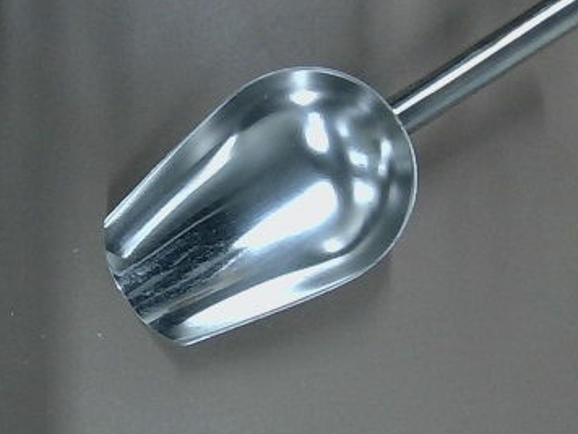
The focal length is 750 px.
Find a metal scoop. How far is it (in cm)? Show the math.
Position in the image: (268, 203)
Edge pixels: (295, 67), (410, 211)
Size in the image = √((410 - 295)² + (211 - 67)²) = 184 px
True size ≈ 8.1 cm
Depth = focal length × true size / size in the image = 750 × 8.1 / 184 = 33.0 cm
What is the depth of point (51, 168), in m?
0.365
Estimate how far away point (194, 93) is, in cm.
36.7
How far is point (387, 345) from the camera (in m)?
0.367
